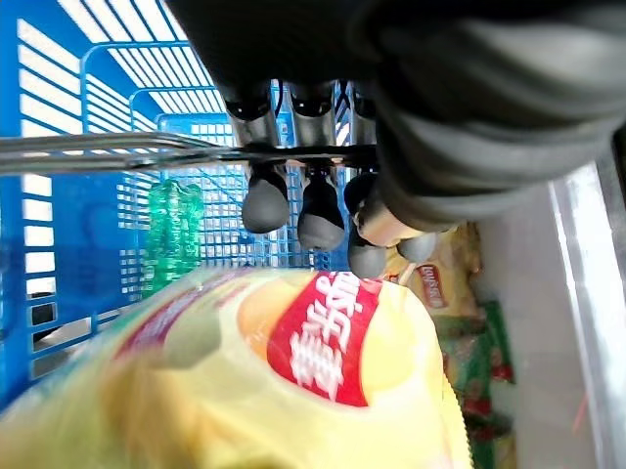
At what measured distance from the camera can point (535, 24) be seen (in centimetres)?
4.2

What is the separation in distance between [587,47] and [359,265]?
0.303 ft

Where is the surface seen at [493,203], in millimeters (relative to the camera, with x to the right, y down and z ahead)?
(39, -11, 70)

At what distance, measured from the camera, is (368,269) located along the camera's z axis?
4.90 inches

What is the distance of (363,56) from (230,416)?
0.112 m

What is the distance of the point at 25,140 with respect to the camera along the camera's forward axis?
10.9cm

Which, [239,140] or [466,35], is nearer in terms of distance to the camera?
[466,35]

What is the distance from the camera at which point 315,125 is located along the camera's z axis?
121mm

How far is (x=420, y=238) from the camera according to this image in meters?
0.123

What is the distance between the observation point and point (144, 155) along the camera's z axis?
119 mm

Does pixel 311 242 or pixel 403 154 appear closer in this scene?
pixel 403 154

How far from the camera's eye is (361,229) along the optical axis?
11.2cm

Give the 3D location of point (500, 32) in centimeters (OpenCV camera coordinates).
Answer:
(2.5, -3.1, 4.3)

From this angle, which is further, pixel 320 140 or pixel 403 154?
pixel 320 140

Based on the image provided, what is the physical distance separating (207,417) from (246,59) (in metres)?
0.109

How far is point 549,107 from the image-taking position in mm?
47

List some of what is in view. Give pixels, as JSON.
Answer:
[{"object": "green packet", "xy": [174, 230]}]

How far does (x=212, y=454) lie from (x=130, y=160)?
0.362 ft
